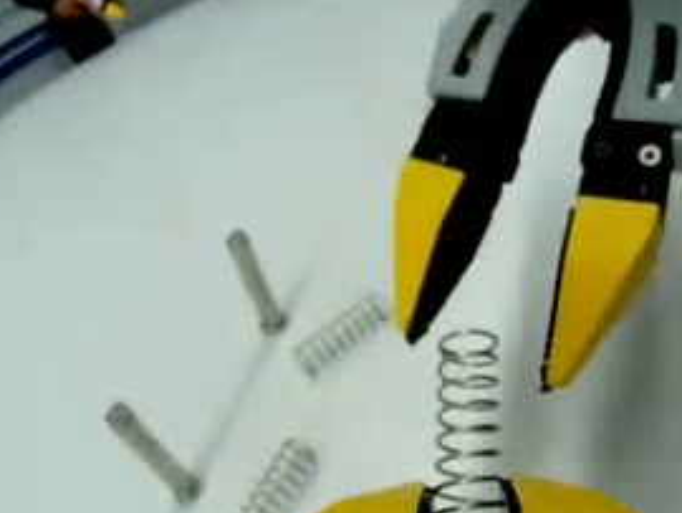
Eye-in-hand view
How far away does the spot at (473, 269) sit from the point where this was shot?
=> 11.0 in.
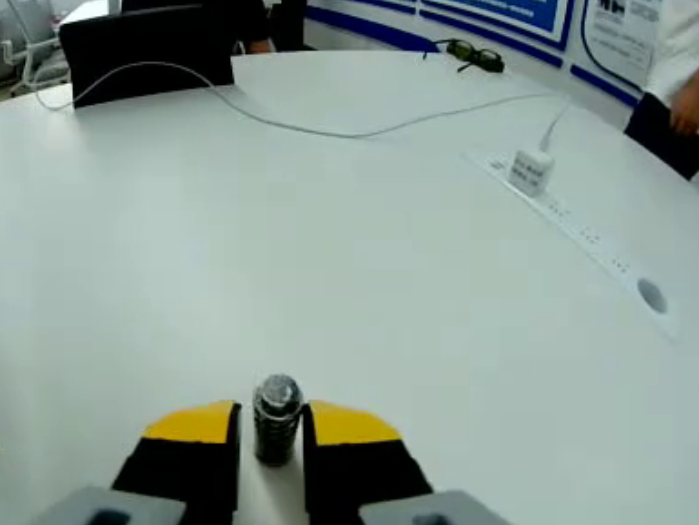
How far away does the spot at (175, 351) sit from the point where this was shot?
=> 6.7 in.
